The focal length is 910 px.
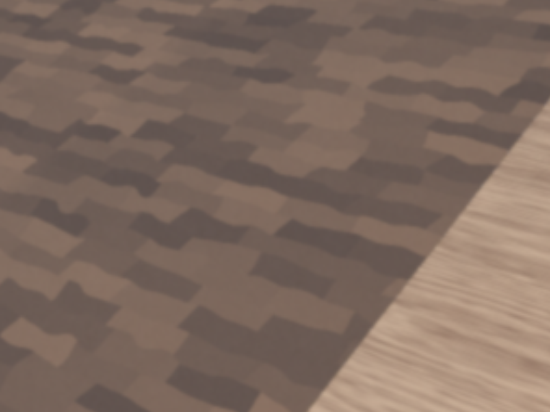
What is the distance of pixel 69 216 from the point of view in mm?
1700

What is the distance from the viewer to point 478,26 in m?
1.769

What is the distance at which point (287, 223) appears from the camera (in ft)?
4.899

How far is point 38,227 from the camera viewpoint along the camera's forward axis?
5.590 feet

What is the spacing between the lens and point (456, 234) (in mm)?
371

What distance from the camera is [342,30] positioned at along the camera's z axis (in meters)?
1.915
